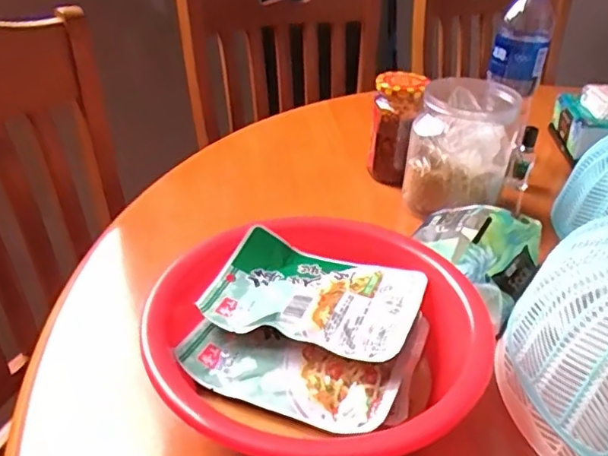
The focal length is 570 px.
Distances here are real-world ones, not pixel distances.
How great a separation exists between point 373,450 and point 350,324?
0.105 metres

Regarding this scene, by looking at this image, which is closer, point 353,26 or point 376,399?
point 376,399

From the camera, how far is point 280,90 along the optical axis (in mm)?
1290

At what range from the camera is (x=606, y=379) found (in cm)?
34.6

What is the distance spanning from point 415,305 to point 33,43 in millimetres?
588

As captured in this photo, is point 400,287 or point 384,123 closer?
point 400,287

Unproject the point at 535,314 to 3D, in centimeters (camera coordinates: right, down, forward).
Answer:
(16.8, 6.3, 41.2)

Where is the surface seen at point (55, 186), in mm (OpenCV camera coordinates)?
(-339, -57, 793)

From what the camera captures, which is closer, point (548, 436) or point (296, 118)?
point (548, 436)

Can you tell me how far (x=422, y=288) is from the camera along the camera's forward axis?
437 mm

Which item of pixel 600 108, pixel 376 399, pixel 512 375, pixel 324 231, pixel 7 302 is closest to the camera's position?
pixel 376 399

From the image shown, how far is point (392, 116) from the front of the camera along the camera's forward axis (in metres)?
0.673

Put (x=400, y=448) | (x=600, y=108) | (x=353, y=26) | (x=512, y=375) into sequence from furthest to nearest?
(x=353, y=26)
(x=600, y=108)
(x=512, y=375)
(x=400, y=448)

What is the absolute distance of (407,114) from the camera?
66.4 cm

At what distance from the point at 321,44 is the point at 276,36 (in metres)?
0.111

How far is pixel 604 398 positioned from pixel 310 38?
3.347 ft

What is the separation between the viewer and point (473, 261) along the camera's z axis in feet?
1.563

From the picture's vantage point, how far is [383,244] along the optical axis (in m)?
0.468

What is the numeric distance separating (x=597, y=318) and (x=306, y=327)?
0.619ft

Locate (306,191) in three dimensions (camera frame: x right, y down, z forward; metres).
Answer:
(0.004, -0.049, 0.764)

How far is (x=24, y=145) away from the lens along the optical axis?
74.3 centimetres

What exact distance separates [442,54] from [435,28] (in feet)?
0.269

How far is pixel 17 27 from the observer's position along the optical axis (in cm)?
69.9
